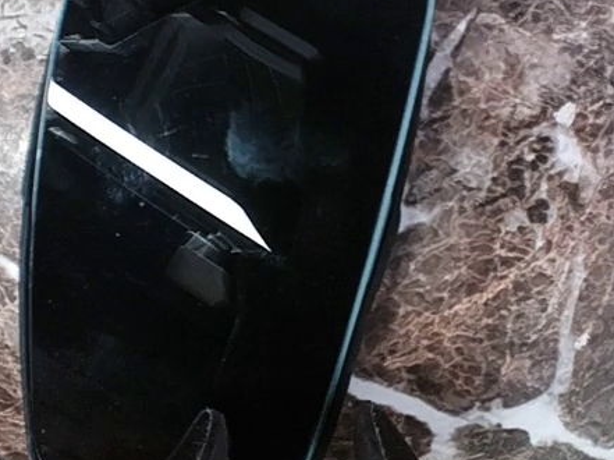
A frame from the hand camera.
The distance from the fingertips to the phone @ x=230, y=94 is 7.0 centimetres.
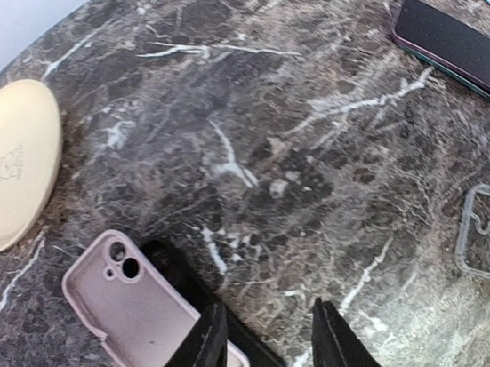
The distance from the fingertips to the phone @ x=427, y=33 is 29.5 centimetres.
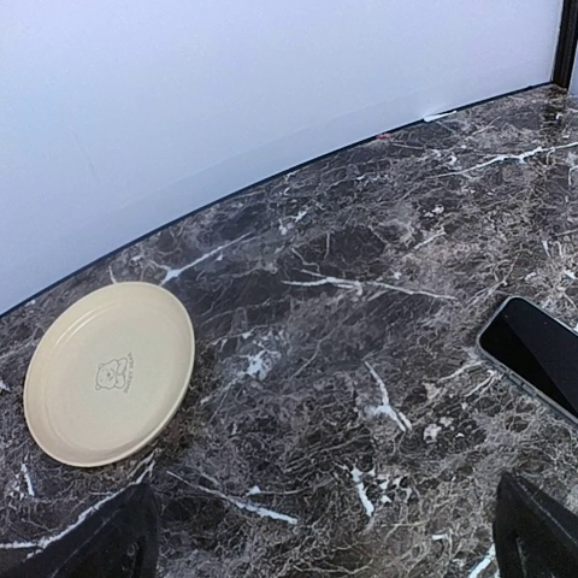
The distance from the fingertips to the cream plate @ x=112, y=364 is 35.0 centimetres.
